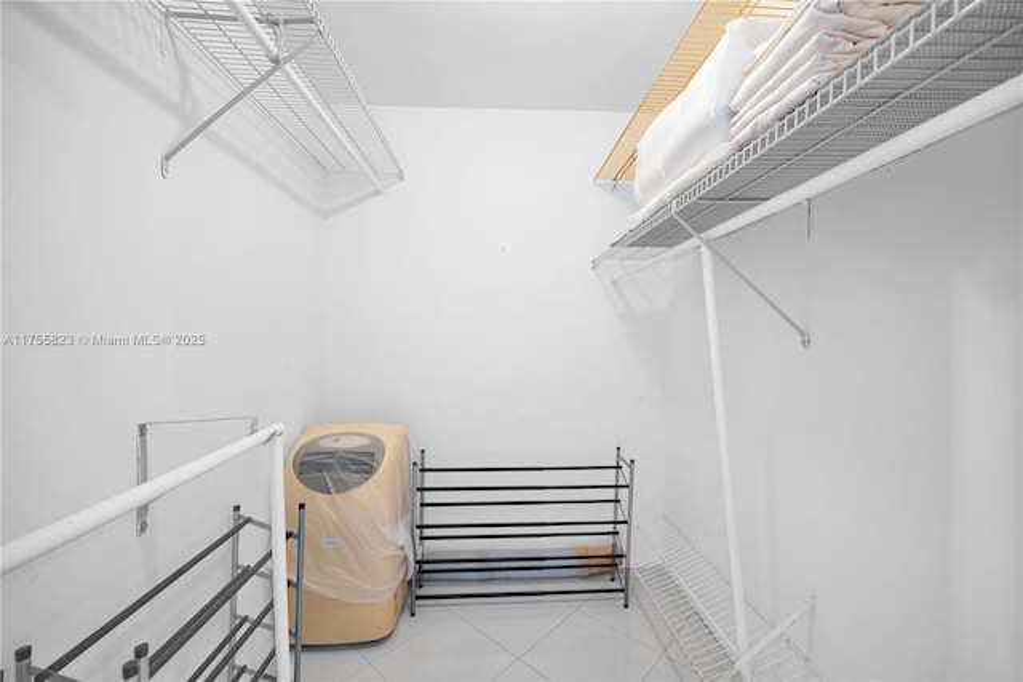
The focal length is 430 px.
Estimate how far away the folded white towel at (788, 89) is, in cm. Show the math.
Edges: (733, 137), (834, 54)
Real span ≈ 24.5 cm
Span in pixels = sqrt((834 - 733)^2 + (137 - 54)^2) = 131 px
Distance = focal length * real span / span in pixels = 430 * 24.5 / 131 = 80.4 cm
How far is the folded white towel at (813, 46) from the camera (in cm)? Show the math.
Edges: (729, 105), (878, 28)
Real span ≈ 28.8 cm
Span in pixels = sqrt((878 - 729)^2 + (105 - 28)^2) = 168 px
Distance = focal length * real span / span in pixels = 430 * 28.8 / 168 = 73.7 cm
